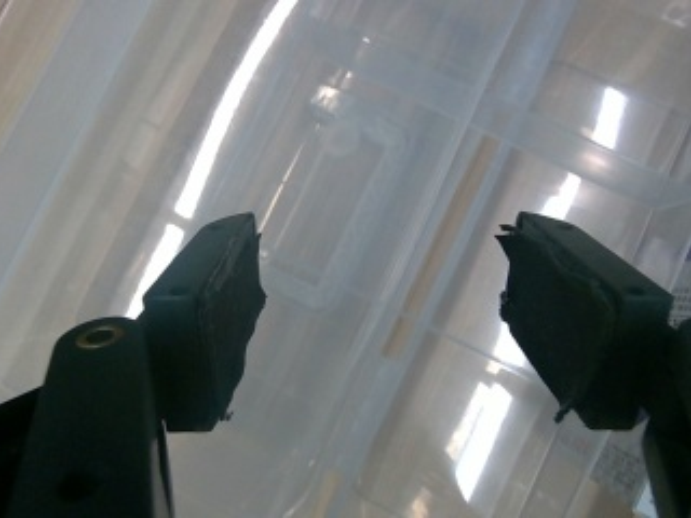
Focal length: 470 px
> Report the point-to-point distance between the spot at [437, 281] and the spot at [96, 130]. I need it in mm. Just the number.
240
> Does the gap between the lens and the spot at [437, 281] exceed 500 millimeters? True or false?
False
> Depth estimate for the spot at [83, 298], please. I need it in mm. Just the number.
298
